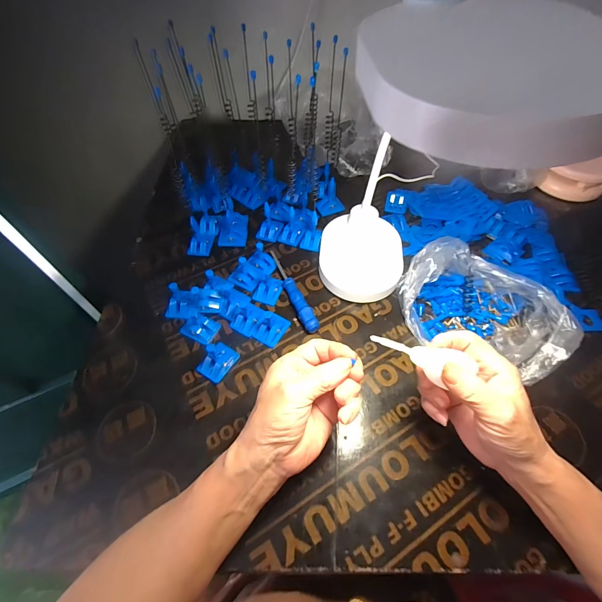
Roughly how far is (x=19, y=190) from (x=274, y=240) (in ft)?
1.43

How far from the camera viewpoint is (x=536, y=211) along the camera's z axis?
1.775 feet

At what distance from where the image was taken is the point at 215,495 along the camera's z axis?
0.819 feet

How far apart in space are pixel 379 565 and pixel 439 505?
0.08 meters

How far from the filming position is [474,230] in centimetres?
51.4

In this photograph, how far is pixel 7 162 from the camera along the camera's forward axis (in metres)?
0.51

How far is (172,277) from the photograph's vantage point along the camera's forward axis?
1.567ft

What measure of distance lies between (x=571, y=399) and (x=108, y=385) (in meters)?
0.54

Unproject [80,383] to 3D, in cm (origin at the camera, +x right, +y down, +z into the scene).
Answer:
(-26.7, 10.0, 38.4)

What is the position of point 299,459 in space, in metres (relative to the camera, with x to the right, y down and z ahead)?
(-0.002, 0.130, 0.260)

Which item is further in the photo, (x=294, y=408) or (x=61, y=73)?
(x=61, y=73)

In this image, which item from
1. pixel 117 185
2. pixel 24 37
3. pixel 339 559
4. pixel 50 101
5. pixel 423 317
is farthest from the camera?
pixel 117 185

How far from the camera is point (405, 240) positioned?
50.7 cm

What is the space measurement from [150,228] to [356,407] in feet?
1.49

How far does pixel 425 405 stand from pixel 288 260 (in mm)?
288

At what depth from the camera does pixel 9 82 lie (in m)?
0.52

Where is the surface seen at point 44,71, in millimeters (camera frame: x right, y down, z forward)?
(-480, -430, 592)

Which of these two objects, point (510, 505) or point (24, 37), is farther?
point (24, 37)

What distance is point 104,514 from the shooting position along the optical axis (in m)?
0.31

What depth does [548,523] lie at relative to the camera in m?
0.27

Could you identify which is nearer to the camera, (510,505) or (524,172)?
(510,505)

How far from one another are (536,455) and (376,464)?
0.14 metres

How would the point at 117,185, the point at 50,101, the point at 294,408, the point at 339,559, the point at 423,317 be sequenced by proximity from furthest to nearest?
the point at 117,185, the point at 50,101, the point at 423,317, the point at 339,559, the point at 294,408
